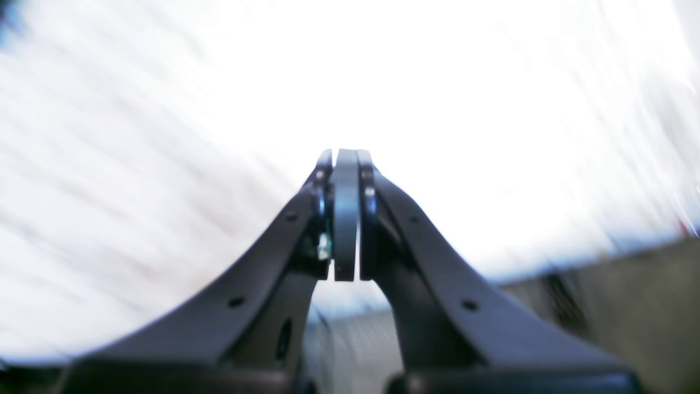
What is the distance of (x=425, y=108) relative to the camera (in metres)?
0.21

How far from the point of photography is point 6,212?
17.7 centimetres

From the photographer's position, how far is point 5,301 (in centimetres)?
17.3

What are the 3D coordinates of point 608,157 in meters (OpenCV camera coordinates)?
(0.201, -0.031, 0.231)

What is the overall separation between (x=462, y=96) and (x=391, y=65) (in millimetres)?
57

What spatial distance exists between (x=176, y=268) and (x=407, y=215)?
0.17 m

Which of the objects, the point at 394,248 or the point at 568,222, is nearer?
the point at 394,248

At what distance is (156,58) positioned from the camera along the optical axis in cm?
19.2

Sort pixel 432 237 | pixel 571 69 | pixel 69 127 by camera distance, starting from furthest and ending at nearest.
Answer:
pixel 571 69, pixel 69 127, pixel 432 237

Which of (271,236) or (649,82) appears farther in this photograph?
(649,82)

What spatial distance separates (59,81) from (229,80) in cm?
10.2

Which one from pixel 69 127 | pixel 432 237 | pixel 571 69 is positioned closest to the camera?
pixel 432 237

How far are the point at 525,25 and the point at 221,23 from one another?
221 mm

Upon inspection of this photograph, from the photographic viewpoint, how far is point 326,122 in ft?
0.67

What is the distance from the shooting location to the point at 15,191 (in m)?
0.18

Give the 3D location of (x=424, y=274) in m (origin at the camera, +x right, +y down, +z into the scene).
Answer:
(0.016, 0.016, 0.064)

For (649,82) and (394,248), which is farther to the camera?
(649,82)

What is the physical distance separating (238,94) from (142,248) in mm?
114

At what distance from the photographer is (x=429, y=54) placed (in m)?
0.21

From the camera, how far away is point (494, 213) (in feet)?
0.70

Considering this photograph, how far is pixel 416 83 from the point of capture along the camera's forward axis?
0.21 meters

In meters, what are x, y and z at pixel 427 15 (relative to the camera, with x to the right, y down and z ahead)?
(0.056, -0.131, 0.216)
